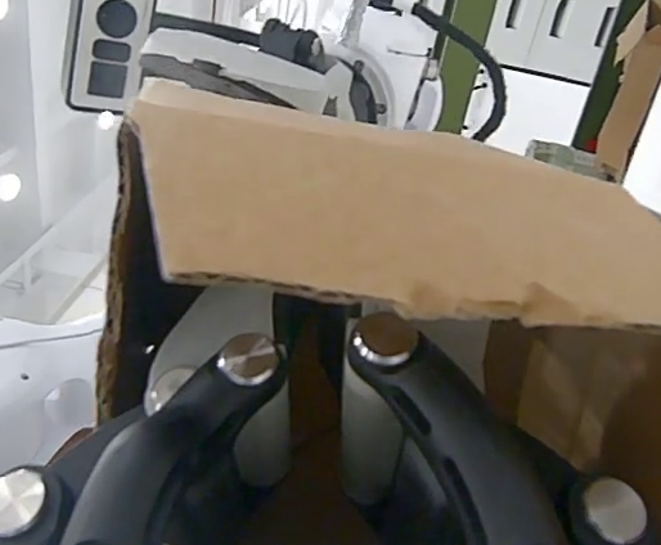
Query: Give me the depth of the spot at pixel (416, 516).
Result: about 3.4in
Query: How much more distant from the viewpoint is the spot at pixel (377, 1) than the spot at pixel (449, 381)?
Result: about 8.6in
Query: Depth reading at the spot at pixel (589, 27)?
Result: about 65.5in
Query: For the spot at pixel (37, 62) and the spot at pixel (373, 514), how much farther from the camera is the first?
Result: about 180.0in
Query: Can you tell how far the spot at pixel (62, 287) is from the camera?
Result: about 215.4in
